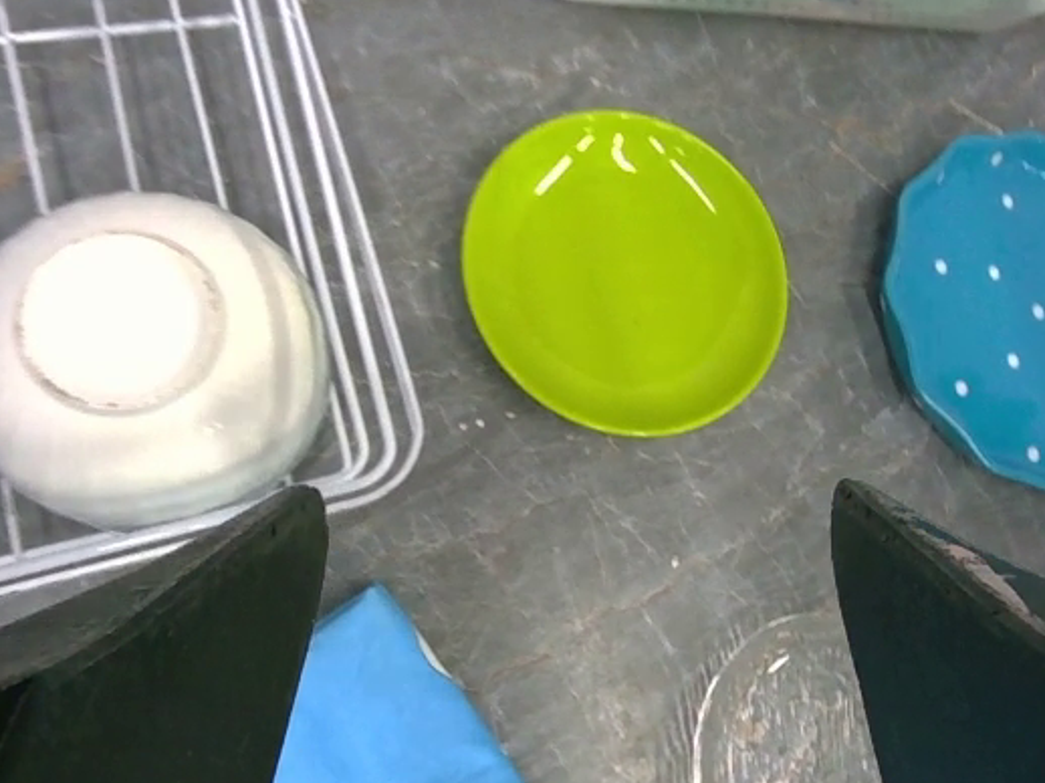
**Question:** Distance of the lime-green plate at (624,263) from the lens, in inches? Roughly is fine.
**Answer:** 16 inches

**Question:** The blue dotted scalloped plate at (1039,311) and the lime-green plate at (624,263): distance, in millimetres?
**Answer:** 230 millimetres

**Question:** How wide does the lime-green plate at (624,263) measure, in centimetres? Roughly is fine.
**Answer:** 15 centimetres

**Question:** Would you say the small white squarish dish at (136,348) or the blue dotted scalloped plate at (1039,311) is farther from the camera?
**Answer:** The blue dotted scalloped plate

